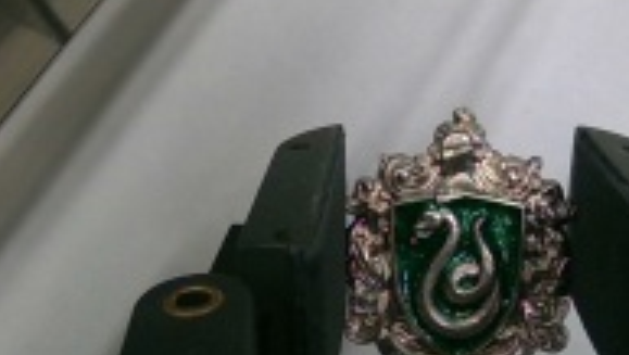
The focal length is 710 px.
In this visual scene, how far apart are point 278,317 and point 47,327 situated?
9.6 cm

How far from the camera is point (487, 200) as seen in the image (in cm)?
8.5

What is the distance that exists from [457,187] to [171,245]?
0.286 ft

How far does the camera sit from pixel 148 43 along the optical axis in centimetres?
17.3

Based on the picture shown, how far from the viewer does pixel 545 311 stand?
8.9cm

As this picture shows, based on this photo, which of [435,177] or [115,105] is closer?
[435,177]

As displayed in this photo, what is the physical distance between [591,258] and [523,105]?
8.2 cm

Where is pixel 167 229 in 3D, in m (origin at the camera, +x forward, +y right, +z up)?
(0.159, -0.031, -0.011)

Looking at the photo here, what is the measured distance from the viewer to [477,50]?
0.166 meters

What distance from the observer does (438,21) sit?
6.66 inches

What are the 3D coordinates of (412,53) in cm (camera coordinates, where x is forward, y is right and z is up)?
(16.7, 2.4, 3.0)

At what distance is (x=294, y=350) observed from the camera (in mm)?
75

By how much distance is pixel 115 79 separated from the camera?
0.170 m

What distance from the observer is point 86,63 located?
0.172 meters

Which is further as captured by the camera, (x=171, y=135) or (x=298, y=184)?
(x=171, y=135)

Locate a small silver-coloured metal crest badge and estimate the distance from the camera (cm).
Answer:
(457, 252), 8.7 cm

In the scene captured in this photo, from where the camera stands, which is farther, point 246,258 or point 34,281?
point 34,281

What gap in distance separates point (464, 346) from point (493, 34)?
100 millimetres
